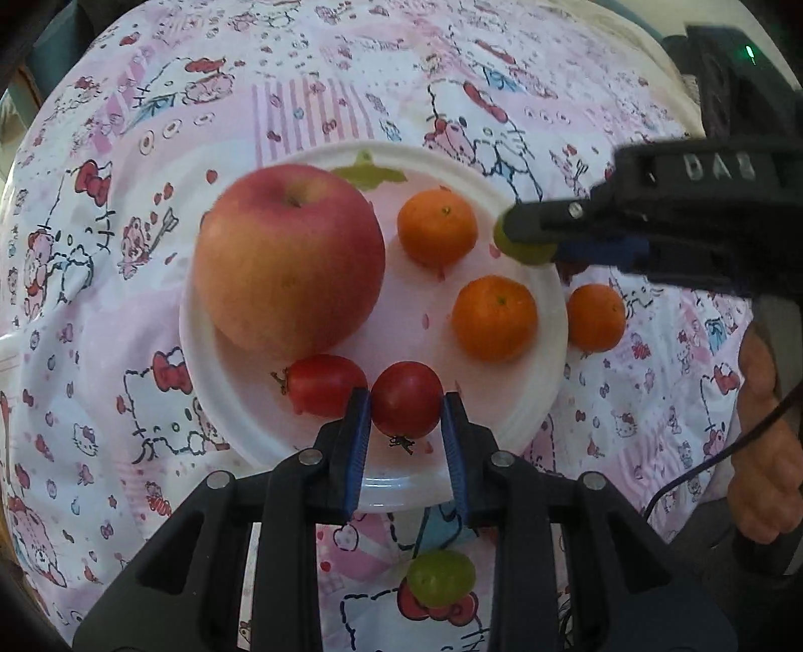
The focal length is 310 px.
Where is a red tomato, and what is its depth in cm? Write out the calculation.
Location: (408, 392)
Edge pixels: (401, 436), (410, 361)
Size in pixels = √((410 - 401)² + (436 - 361)²) = 76 px
True size ≈ 3.1 cm
Distance from the camera = focal length · true size / size in pixels = 310 · 3.1 / 76 = 12.6 cm
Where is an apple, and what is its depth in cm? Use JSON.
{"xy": [288, 263], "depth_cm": 8.9}
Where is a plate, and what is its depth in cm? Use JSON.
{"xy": [511, 397], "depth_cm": 15.0}
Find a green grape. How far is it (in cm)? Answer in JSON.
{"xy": [441, 578], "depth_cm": 9.8}
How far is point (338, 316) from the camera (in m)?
0.11
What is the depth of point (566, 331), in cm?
15.4
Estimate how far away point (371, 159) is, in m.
0.17
